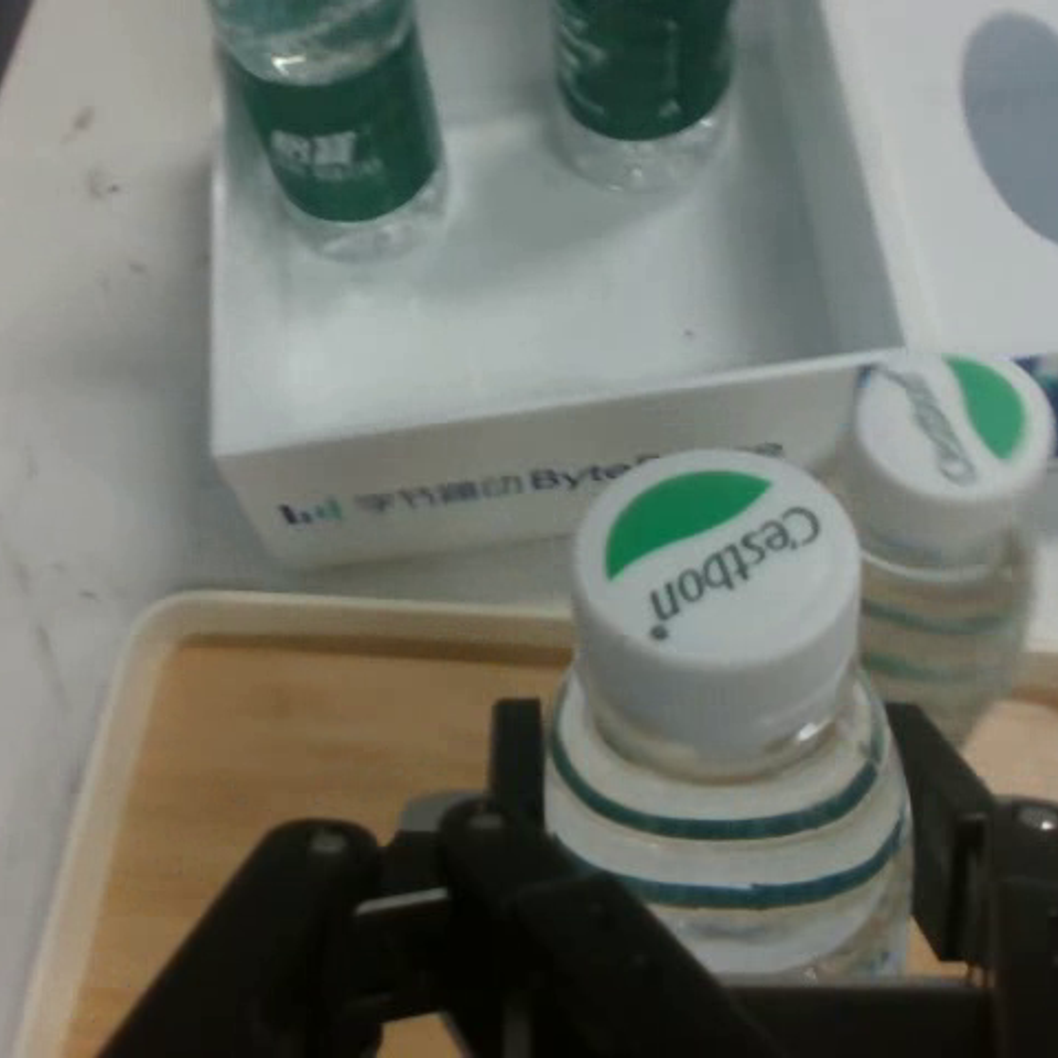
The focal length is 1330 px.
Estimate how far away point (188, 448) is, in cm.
46.6
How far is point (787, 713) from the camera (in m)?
0.146
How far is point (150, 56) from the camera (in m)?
0.552
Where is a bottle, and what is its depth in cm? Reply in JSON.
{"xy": [329, 76], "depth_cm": 39.9}
